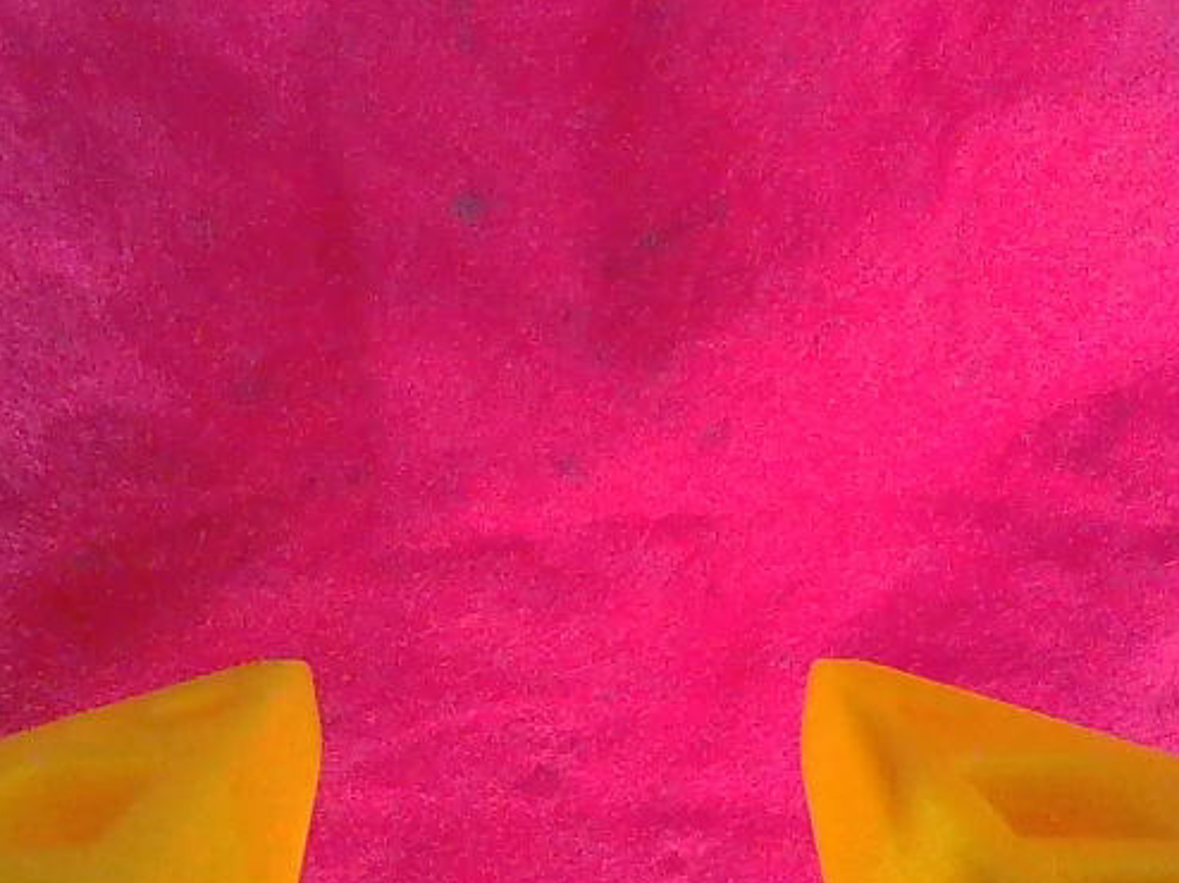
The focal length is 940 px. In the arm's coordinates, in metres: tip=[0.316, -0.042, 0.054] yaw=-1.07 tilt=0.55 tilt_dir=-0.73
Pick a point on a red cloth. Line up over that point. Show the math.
Red cloth: at (559, 266)
Going straight down, the gripper lands at: (414, 556)
Error right in the image ≈ 0.022 m
Error up in the image ≈ 0.037 m
Image right, in the arm's axes = (cos(yaw), sin(yaw)) = (cos(-1.07), sin(-1.07)) = (0.480, -0.877)
Image up, in the arm's axes = (-sin(yaw), cos(yaw)) = (0.877, 0.480)
Move = error right × image right + error up × image up = 0.022 × (0.480, -0.877) + 0.037 × (0.877, 0.480) = (0.043, -0.002) m
Target = tip + move = (0.316, -0.042) + (0.043, -0.002) = (0.359, -0.044) m
Distance to move = √(0.043² + (-0.002)²) = 0.043 m
Already lined up (within 0.02 m)? 0.043 ≥ 0.02, so no
